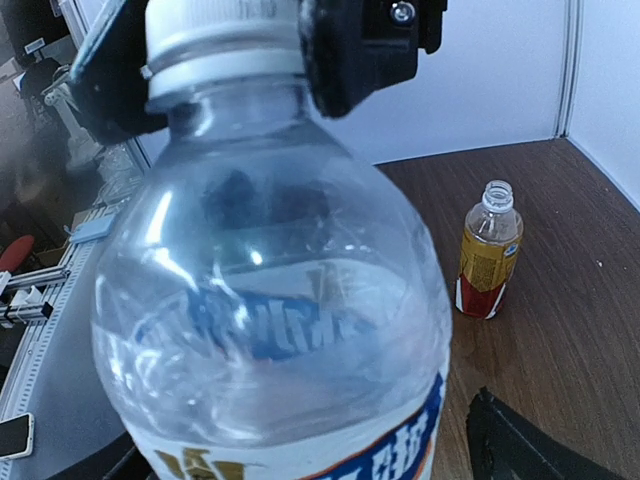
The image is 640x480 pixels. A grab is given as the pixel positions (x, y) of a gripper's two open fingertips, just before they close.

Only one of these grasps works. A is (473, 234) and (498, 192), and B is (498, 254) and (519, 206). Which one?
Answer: A

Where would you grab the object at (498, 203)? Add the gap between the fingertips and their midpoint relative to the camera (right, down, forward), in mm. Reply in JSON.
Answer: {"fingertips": [[464, 199], [529, 226]], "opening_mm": 76, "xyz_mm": [174, -26, 315]}

